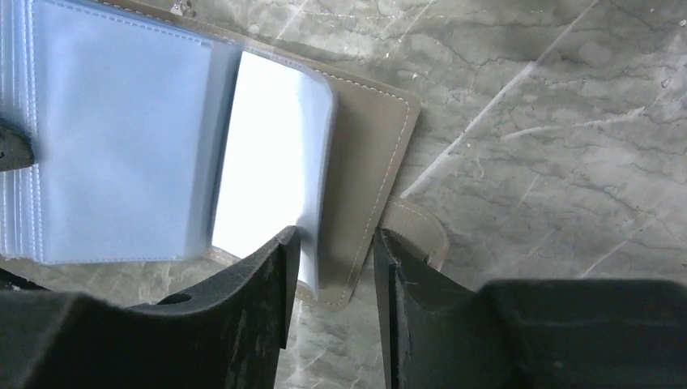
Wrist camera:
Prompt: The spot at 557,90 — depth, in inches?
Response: 4.9 in

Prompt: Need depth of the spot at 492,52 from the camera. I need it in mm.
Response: 124 mm

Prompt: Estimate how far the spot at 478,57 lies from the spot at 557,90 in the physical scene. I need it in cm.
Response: 3.0 cm

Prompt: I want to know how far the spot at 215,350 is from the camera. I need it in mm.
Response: 59 mm

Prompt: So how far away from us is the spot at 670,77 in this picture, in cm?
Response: 11.7 cm

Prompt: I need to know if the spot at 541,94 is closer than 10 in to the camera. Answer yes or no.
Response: yes

